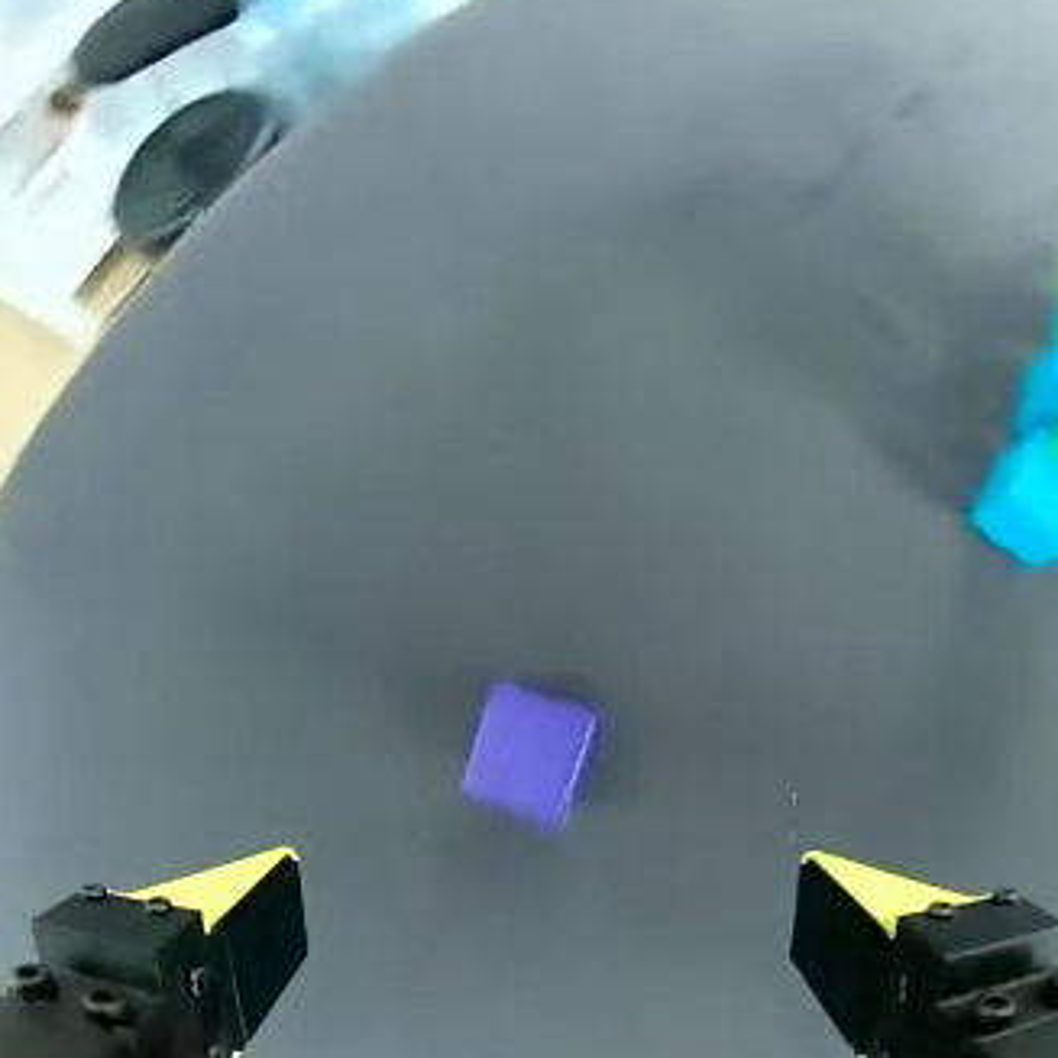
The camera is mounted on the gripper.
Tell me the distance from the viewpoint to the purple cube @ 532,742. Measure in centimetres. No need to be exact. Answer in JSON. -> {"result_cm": 18}
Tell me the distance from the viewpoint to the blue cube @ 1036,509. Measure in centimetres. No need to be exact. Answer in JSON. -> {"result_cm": 16}
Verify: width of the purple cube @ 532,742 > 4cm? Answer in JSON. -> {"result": false}
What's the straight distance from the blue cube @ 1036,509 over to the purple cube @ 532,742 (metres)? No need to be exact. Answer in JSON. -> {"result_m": 0.16}
